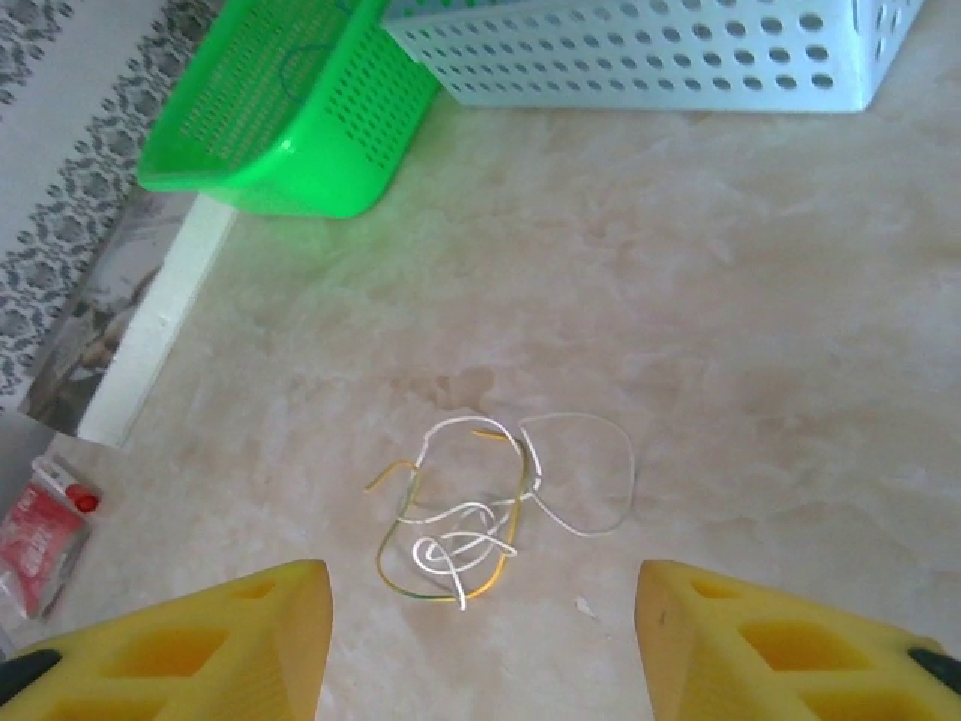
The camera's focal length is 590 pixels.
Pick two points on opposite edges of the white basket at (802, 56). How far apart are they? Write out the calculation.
True size ≈ 27.1 cm
Edges: (412, 56), (894, 56)
Size in the image = 894 − 412 = 482 px
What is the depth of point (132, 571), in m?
0.42
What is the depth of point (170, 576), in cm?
39.7
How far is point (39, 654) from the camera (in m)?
0.06
